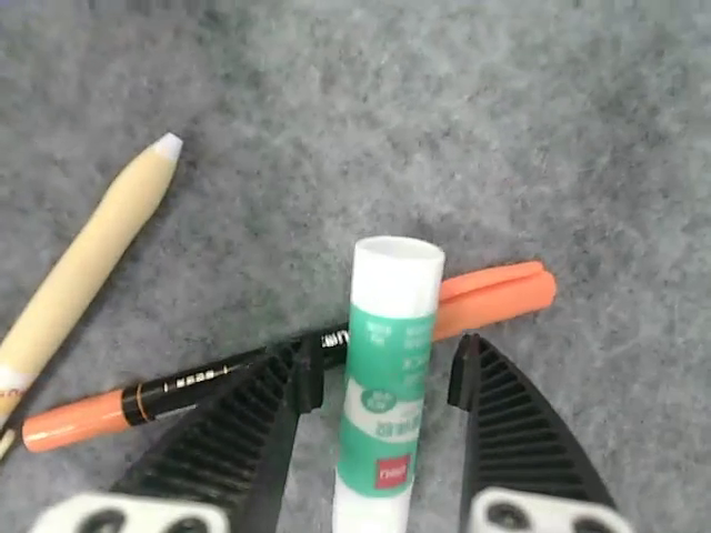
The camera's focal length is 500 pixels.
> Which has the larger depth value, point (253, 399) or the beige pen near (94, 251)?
The beige pen near (94, 251).
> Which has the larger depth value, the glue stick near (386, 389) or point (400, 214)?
Point (400, 214).
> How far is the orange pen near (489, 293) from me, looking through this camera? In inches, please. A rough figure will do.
5in.
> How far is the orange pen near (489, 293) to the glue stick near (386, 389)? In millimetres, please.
41mm.
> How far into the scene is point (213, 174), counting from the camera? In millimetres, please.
139mm.
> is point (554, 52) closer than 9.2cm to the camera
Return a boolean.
False
